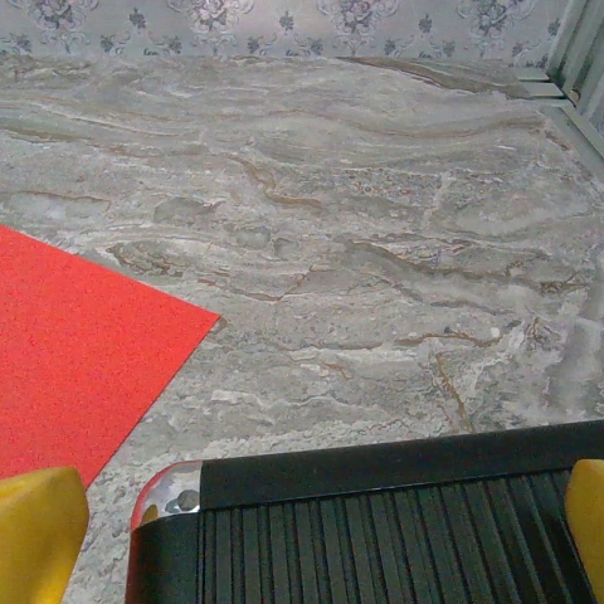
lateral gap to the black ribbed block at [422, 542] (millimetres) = right 18
